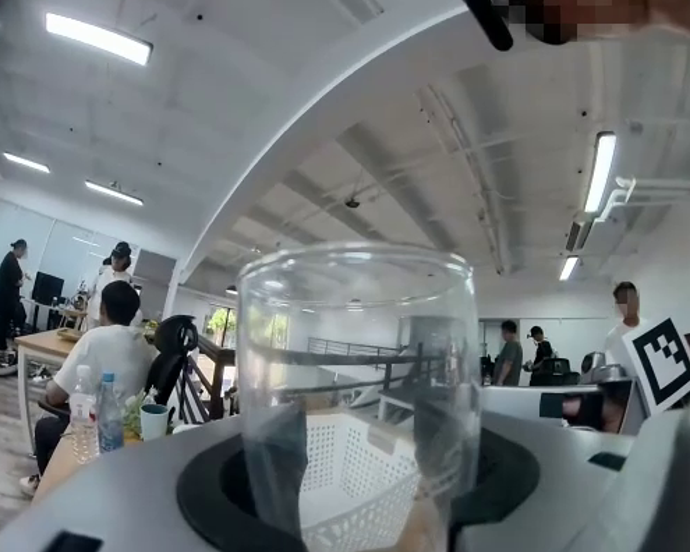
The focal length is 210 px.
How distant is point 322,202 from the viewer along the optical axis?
158.60 inches

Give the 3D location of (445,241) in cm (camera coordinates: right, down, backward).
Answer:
(230.8, -83.4, -456.8)

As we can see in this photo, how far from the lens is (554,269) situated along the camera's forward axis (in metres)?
4.096

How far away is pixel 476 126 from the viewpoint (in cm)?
183.3

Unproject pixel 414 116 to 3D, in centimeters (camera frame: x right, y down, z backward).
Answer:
(75.9, -185.3, -207.2)

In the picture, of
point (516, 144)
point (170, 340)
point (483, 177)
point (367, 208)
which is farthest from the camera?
point (367, 208)

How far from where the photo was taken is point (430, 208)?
3618 mm

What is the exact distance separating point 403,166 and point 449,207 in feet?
3.972

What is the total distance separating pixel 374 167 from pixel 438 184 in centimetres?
103.9

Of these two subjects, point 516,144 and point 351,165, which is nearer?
point 516,144

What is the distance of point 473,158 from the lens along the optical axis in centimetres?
222.4

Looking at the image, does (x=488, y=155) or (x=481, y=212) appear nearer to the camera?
(x=488, y=155)

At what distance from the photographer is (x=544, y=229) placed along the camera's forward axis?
303.5cm

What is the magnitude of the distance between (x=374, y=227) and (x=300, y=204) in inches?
67.65

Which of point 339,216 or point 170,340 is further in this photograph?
point 339,216

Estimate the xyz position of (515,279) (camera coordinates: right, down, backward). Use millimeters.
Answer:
(4642, -22, -4760)

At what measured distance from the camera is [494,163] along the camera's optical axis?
86.96 inches

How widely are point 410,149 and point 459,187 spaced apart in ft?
3.384

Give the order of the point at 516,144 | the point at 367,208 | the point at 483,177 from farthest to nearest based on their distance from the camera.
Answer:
the point at 367,208, the point at 483,177, the point at 516,144

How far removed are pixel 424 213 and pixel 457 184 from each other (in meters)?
0.958

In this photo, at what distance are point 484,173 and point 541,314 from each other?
4.349 metres

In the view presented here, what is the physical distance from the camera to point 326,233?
5.272 meters

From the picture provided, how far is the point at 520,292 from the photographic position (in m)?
4.595
